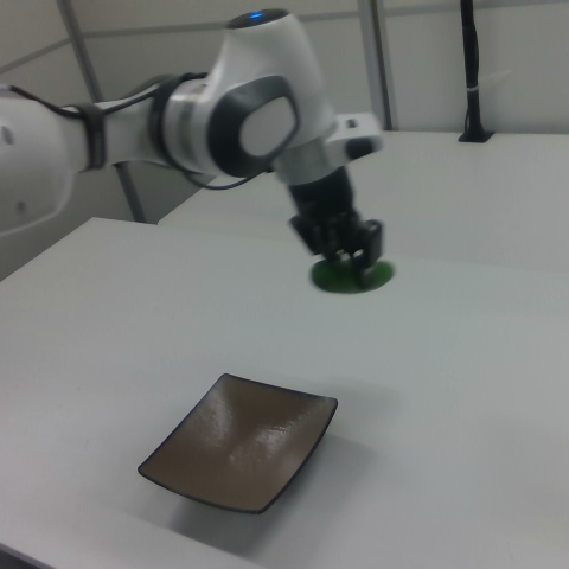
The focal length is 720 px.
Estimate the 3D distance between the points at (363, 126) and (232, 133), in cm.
17.8
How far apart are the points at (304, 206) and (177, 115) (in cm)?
19.0
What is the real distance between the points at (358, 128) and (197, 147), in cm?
19.2
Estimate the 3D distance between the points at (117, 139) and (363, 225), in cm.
29.2
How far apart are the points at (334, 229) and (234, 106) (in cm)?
22.8
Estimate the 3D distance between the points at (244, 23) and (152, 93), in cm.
12.3
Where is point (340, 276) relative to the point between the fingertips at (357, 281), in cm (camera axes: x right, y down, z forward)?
-2.2, -0.6, 0.5
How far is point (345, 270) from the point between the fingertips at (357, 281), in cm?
2.3
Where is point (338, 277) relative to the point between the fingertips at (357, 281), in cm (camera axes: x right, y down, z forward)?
-2.5, -0.5, 0.2
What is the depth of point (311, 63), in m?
0.750
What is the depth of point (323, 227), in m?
0.884
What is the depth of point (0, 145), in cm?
52.8
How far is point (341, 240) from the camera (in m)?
0.870
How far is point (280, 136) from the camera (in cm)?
72.0
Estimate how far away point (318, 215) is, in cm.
83.7
